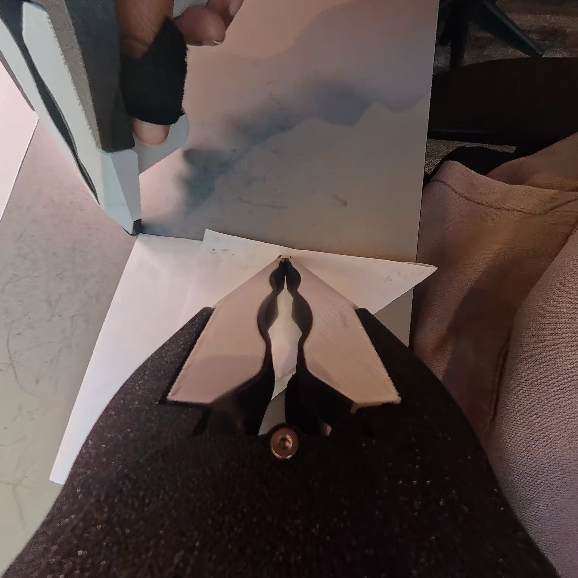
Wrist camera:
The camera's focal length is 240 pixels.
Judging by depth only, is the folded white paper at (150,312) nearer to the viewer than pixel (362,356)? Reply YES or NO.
NO.
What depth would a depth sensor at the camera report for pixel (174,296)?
15.4 cm.
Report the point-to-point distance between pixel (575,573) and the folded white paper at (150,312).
23.1 cm.
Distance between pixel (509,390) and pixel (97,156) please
23.0 cm.
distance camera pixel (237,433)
6.5 cm.
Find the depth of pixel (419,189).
15.8 cm.
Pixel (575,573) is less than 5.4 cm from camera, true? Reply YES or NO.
NO.
